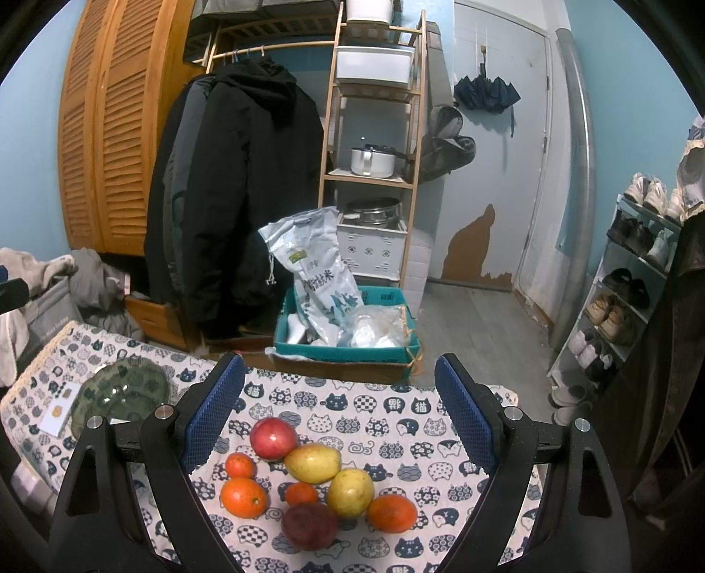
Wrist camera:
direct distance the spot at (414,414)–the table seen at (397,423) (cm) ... 3.6
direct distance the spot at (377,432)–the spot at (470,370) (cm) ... 82.3
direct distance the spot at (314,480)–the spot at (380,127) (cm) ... 113.8
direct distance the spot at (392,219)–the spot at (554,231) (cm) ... 123.4
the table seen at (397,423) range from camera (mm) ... 428
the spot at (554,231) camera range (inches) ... 51.3
